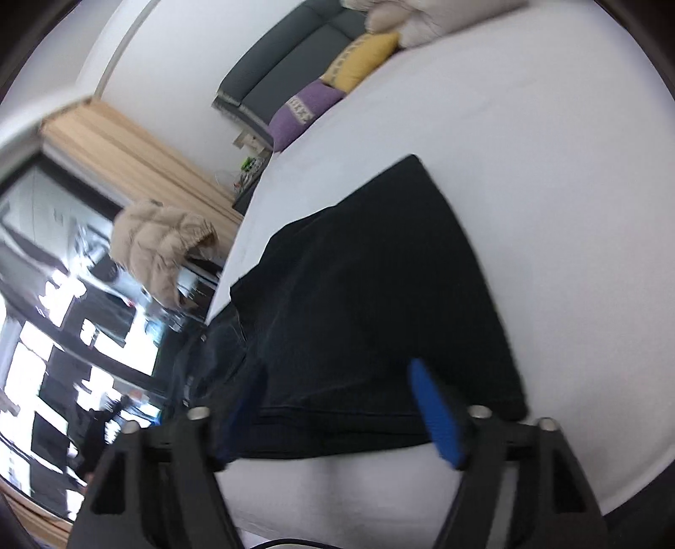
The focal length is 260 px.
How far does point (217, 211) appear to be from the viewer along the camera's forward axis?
1.74 metres

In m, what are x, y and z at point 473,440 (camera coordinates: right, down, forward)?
(0.041, 0.045, 0.060)

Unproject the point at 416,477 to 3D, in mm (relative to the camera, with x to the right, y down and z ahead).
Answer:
(39, 91, 98)

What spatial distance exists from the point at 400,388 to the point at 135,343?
2964mm

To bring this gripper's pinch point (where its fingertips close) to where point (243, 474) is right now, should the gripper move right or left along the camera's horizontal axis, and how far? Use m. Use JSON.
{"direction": "left", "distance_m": 0.083}

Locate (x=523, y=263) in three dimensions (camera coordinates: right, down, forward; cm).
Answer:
(10.6, -1.6, 11.8)

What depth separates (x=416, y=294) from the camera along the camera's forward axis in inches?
5.83

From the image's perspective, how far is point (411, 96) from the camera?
37.1 cm

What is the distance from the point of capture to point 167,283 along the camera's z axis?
3.804 ft

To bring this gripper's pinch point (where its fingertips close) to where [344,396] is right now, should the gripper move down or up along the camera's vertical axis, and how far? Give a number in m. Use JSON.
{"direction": "down", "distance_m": 0.026}

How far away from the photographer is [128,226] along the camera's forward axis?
1034 mm

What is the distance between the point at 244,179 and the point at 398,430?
2093mm

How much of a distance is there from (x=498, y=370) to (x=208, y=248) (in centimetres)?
159.8

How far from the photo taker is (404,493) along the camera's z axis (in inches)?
3.78

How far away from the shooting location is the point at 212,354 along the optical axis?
327 millimetres

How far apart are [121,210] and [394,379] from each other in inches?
78.35

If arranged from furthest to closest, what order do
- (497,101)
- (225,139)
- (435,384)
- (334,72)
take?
(225,139)
(334,72)
(497,101)
(435,384)

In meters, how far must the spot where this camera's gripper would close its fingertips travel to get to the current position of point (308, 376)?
0.05

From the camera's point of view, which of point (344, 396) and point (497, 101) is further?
point (497, 101)

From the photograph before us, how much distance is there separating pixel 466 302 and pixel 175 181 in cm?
204.6

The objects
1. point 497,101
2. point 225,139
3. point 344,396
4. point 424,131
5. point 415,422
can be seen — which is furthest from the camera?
point 225,139

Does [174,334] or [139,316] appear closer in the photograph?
[174,334]

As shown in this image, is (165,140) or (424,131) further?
(165,140)

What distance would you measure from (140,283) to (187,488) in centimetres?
145.6

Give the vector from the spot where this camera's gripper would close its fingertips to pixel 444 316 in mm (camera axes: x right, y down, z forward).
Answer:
(57, -23, 2)

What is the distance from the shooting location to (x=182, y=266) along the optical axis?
1.33 m

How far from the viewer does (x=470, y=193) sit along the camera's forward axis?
0.562 ft
